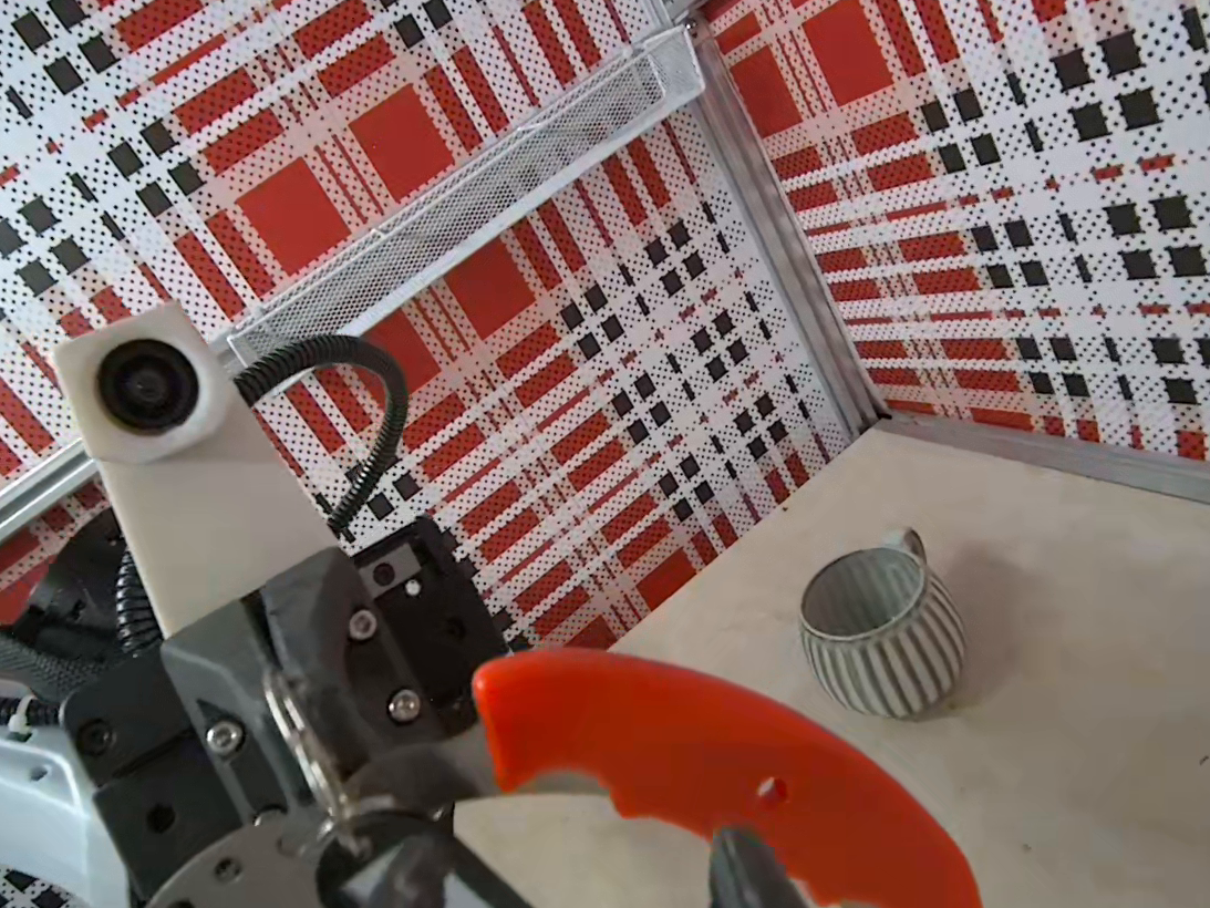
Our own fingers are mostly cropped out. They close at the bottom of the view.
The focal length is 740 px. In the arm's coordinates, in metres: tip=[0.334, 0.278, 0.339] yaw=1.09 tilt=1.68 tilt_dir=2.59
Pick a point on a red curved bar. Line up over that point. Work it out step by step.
Red curved bar: pixel (719, 762)
Spot straight below the gripper: below the picture
Error right in the picture: about 0.019 m
Error up in the picture: about 0.035 m
Picture right, in the arm's axes = (cos(yaw), sin(yaw)) = (cos(1.09), sin(1.09)) = (0.462, 0.887)
Picture up, in the arm's axes = (-sin(yaw), cos(yaw)) = (-0.887, 0.462)
Move = error right * picture right + error up * picture up = 0.019 * (0.462, 0.887) + 0.035 * (-0.887, 0.462) = (-0.022, 0.033) m
New position = tip + move = (0.334, 0.278) + (-0.022, 0.033) = (0.312, 0.311) m
Length of the move = sqrt((-0.022)^2 + 0.033^2) = 0.040 m
Lined up before moving (within 0.02 m)? 0.040 >= 0.02, so no
